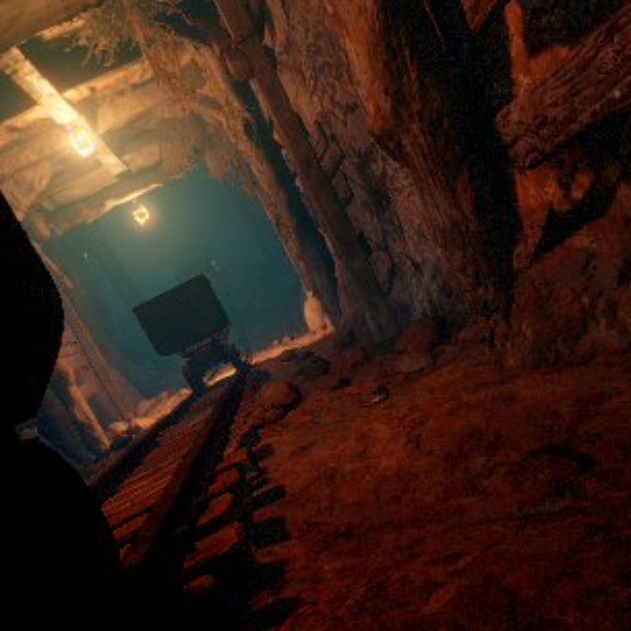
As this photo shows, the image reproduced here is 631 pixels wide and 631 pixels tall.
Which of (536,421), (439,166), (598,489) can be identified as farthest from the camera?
(439,166)

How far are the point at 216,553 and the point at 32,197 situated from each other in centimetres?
1163

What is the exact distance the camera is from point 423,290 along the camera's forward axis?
5821mm

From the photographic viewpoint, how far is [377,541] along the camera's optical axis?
1967mm

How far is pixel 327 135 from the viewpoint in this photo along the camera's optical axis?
684 centimetres

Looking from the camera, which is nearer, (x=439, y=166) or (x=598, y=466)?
(x=598, y=466)

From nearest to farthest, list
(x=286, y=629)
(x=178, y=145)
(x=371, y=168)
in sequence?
(x=286, y=629) → (x=371, y=168) → (x=178, y=145)

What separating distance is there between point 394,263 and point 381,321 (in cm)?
145

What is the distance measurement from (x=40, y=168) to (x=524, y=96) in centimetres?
1077

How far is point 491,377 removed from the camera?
9.40ft

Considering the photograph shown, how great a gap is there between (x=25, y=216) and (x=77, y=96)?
343 centimetres

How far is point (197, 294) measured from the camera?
9236 mm

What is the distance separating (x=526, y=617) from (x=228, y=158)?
11772 millimetres

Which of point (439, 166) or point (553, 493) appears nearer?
point (553, 493)

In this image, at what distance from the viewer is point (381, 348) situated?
600cm

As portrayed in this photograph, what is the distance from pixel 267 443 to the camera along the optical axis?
3.81 metres

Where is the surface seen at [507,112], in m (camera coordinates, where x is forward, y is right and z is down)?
(2.66, 0.75, -0.76)

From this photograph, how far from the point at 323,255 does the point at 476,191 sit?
635 centimetres

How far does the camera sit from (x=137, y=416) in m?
12.4

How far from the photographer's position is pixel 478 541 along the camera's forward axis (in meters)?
1.45

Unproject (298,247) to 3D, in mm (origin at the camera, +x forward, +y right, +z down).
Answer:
(9213, -191, -850)

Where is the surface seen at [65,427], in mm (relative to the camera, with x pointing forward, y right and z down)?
(8963, -3309, 1544)

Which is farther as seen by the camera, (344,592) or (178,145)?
(178,145)
